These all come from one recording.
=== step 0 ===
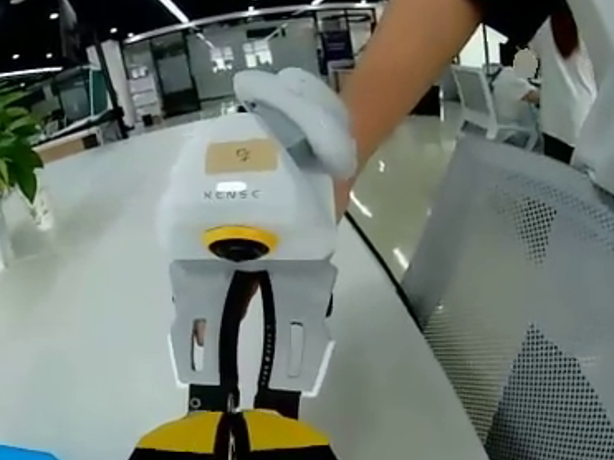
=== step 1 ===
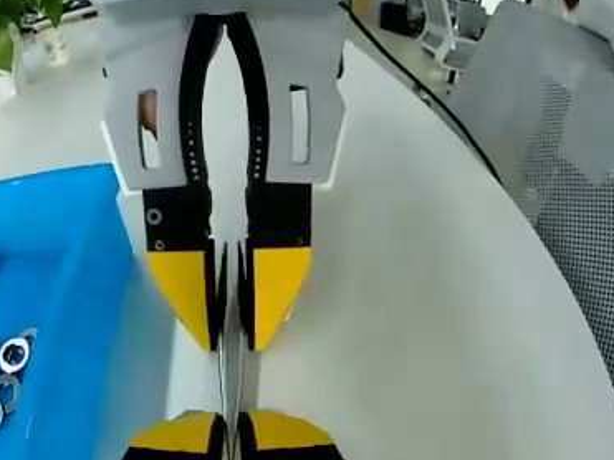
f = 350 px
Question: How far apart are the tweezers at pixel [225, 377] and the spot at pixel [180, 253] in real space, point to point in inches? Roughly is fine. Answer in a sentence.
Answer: distance from the tweezers at pixel [225, 377] to the spot at pixel [180, 253] is roughly 2 inches

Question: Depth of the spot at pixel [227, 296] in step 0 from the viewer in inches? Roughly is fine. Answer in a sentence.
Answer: From the look of it, the spot at pixel [227, 296] in step 0 is 7 inches from the camera.

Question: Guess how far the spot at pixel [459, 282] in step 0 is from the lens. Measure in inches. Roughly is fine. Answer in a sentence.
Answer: The spot at pixel [459, 282] in step 0 is at a depth of 11 inches.

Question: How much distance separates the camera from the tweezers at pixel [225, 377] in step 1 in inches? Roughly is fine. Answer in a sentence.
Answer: From the look of it, the tweezers at pixel [225, 377] in step 1 is 5 inches from the camera.

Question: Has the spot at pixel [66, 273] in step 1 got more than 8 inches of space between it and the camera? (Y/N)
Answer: N.

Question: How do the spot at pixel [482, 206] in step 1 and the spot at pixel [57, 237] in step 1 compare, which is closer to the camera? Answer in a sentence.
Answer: In the comparison between the spot at pixel [482, 206] in step 1 and the spot at pixel [57, 237] in step 1, the closer to the camera is the spot at pixel [57, 237] in step 1.

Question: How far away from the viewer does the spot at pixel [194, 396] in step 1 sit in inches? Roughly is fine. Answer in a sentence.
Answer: The camera depth at the spot at pixel [194, 396] in step 1 is 5 inches.

